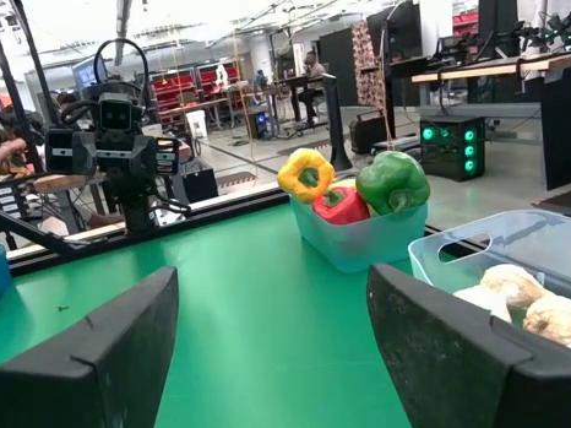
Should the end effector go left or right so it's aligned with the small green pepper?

right

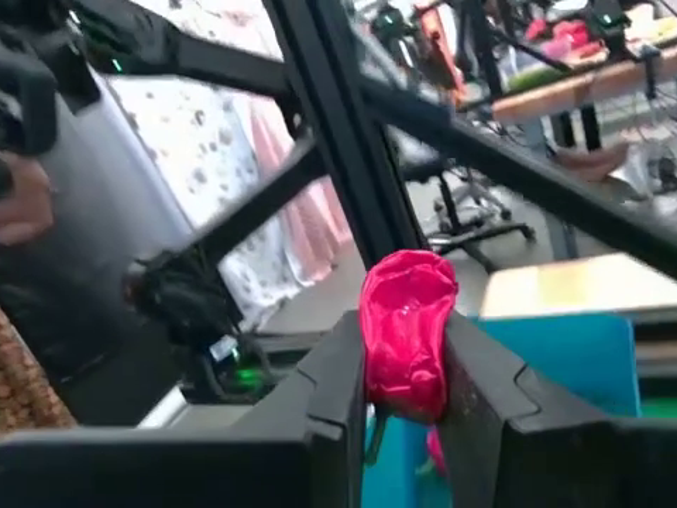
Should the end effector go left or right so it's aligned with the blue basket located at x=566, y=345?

right

